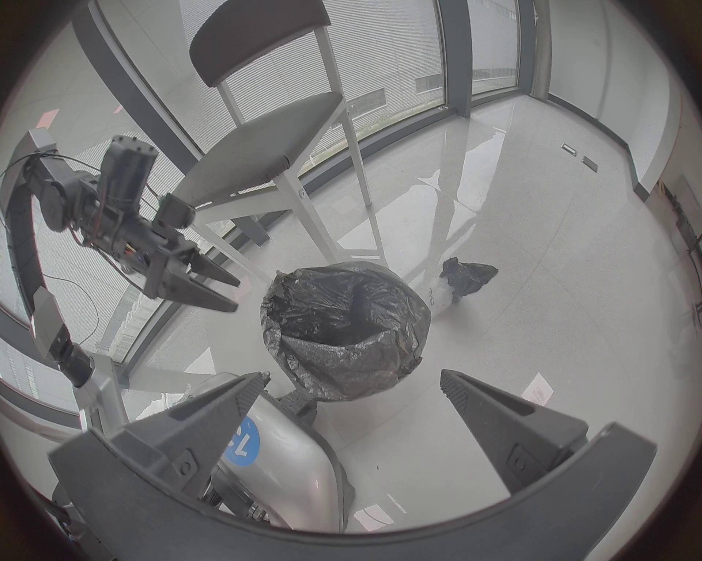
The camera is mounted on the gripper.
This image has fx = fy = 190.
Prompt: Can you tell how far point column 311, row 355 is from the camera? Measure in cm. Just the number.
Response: 24.8

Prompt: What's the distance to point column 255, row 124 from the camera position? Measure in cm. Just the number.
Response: 35.3

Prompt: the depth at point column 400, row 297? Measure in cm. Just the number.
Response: 28.2

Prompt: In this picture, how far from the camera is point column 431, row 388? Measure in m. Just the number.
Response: 0.418

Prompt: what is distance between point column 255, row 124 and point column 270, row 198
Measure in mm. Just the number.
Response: 290

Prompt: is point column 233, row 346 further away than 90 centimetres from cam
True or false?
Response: False.

